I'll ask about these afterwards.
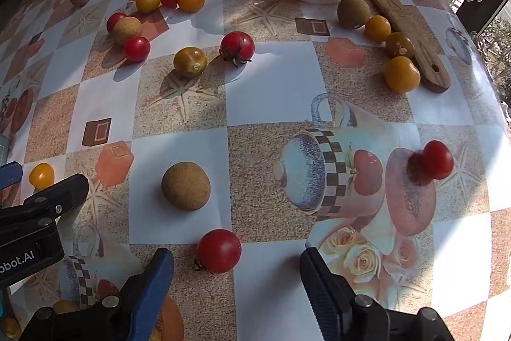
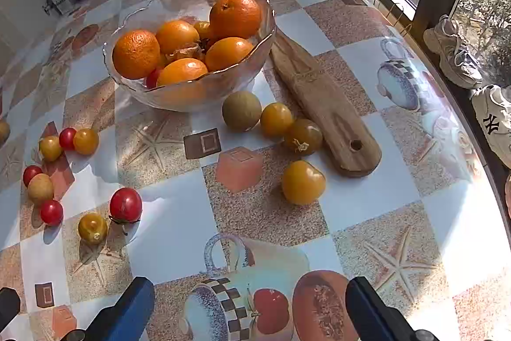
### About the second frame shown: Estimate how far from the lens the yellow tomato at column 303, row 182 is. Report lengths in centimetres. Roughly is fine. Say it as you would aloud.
fourteen centimetres

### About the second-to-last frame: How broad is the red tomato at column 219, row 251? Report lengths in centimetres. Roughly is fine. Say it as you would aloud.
two centimetres

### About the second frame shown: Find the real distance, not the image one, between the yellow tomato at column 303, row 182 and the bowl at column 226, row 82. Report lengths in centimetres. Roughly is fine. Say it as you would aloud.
seven centimetres

